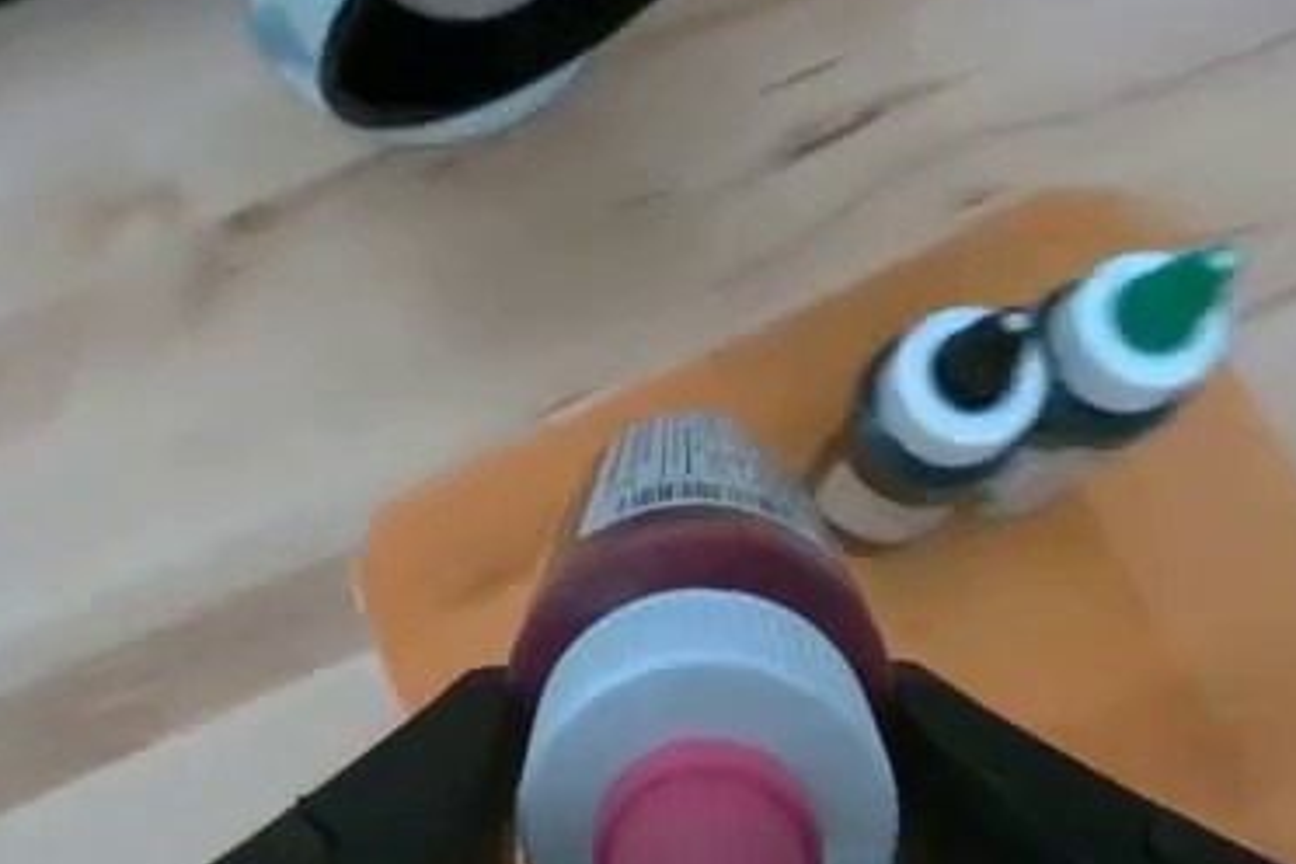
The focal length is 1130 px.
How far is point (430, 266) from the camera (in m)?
0.32
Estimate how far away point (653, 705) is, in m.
0.08
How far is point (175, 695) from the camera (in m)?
0.29
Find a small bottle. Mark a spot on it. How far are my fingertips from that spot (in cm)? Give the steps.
Where the fingertips would meet: pixel (704, 725), depth ≈ 11.0 cm
Small bottle: pixel (705, 799), depth ≈ 7.6 cm
Ahead = object depth - fingertip depth = 7.6 - 11.0 = -3.4 cm
Right of the fingertips ≈ -0.3 cm
Down from the fingertips ≈ -0.1 cm
Straight-line distance = √(ahead² + right² + down²) = √((-3.4)² + (-0.3)² + (-0.1)²) = 3.4 cm
